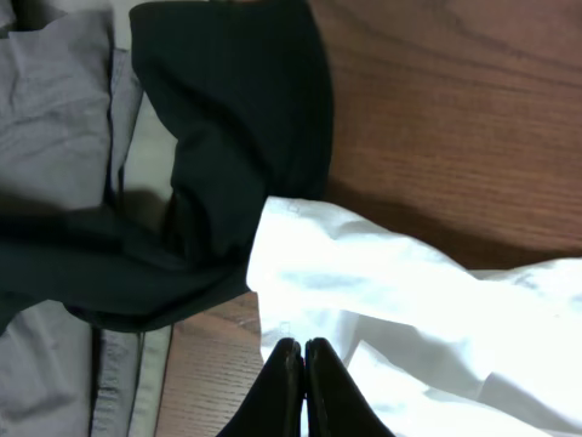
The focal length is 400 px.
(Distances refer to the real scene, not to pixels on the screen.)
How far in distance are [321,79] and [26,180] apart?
8.03 inches

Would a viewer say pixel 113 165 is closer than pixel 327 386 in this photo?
No

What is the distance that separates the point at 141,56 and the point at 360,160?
158 mm

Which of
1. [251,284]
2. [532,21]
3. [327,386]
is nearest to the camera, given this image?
[327,386]

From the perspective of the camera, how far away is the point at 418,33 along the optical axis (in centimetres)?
27.5

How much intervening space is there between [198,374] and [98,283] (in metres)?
0.094

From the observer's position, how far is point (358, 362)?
0.242 meters

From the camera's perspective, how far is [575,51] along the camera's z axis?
0.265 m

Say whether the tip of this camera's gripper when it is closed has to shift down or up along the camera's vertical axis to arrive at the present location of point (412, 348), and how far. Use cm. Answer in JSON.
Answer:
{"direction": "down", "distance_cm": 5.1}

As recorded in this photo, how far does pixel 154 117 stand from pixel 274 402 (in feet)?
0.782

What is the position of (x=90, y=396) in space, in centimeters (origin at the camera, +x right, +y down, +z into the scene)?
(-12.7, 11.2, 25.1)

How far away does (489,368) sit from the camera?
24.9 centimetres

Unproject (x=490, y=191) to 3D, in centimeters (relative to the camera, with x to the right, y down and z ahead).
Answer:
(13.6, -1.9, 26.3)

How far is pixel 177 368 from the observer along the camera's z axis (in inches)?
10.62

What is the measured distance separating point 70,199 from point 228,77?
0.127 metres

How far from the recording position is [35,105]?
25.6 centimetres

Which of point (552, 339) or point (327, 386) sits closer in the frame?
point (327, 386)

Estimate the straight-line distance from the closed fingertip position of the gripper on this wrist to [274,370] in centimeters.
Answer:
2.3

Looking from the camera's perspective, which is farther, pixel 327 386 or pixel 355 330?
pixel 355 330

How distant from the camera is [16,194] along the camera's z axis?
0.839 feet

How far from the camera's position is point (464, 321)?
247 millimetres

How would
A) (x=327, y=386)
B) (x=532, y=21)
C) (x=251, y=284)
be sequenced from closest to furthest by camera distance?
(x=327, y=386)
(x=251, y=284)
(x=532, y=21)

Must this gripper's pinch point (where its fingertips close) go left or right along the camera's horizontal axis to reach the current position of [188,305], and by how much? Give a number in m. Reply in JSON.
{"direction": "left", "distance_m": 0.064}

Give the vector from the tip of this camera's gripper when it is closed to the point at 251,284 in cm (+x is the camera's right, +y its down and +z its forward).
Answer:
(-2.6, 0.7, 15.1)

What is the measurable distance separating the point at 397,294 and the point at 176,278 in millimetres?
133

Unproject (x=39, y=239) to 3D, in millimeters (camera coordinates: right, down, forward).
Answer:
(-143, 12, 227)

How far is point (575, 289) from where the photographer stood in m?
0.248
